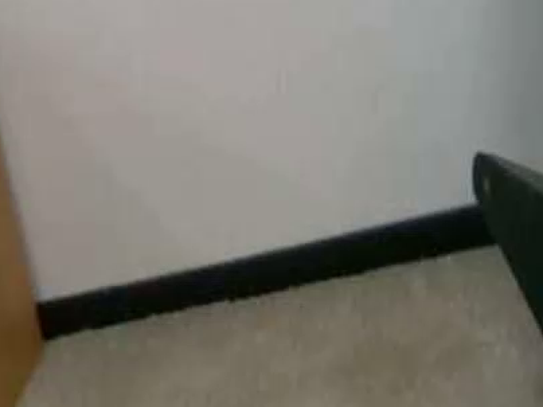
<question>Which is the closer of the two, the point at 535,266 or the point at 356,159?</question>
<answer>That's the point at 535,266.</answer>
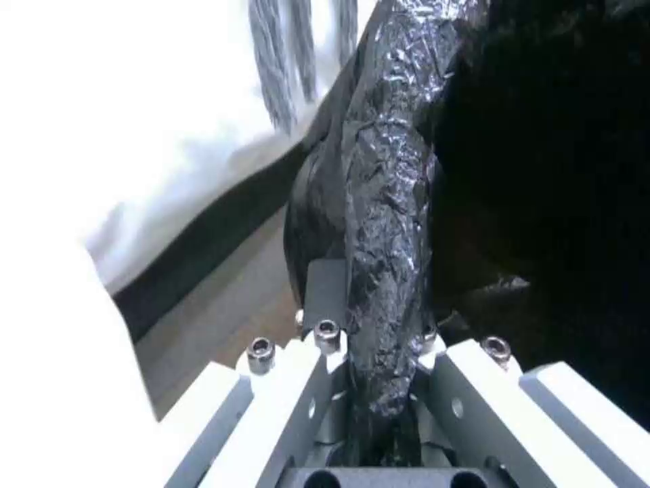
<question>Which is the closer of the two, the point at 268,83 or the point at 124,170?</question>
<answer>That's the point at 124,170.</answer>
